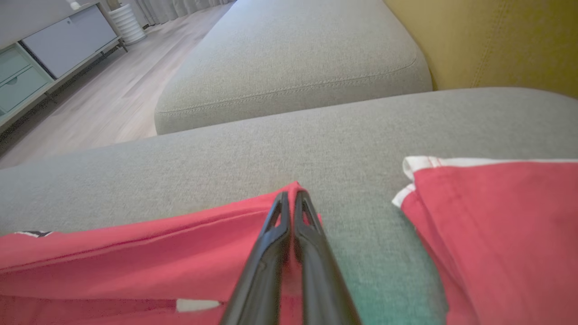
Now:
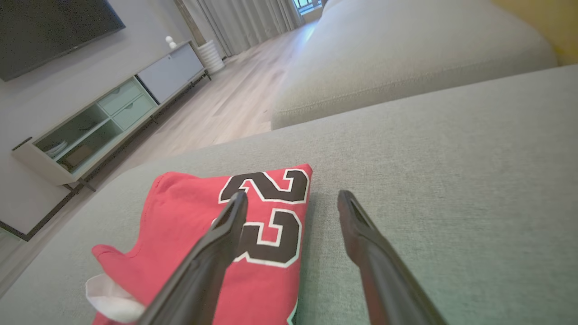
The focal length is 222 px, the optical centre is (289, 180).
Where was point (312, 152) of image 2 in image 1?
[139, 188]
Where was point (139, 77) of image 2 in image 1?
[24, 45]
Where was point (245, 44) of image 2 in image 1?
[171, 13]
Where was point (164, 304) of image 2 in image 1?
on the gripper
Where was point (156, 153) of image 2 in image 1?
[50, 141]
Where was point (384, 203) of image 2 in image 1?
hidden
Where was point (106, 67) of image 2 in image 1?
out of view
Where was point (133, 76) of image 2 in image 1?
[17, 42]
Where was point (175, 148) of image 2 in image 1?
[74, 135]
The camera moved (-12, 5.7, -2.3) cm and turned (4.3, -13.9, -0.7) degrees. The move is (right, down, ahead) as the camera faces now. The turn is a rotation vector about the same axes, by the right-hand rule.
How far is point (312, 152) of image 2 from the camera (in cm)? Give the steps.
Same point in image 1: (139, 188)
Lens distortion: small
Corrected for the turn = (139, 188) rotated by (-4.3, 13.9, 0.7) degrees = (207, 202)
Shift in x = 207 - 312 = -105 px
Pixels from centre = 207 - 289 = -82 px
Depth = (focal length * move right - pixels from centre * move ahead) / shift = (222 * (-12) - (-82) * (-2.3)) / (-105) = (-2664 - 188.6) / (-105) = -2852.6 / (-105) = 27.2 cm
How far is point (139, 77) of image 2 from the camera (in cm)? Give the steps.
Same point in image 1: (24, 45)
Lens distortion: too large to triangulate
Depth by eye ≈ 197.2 cm
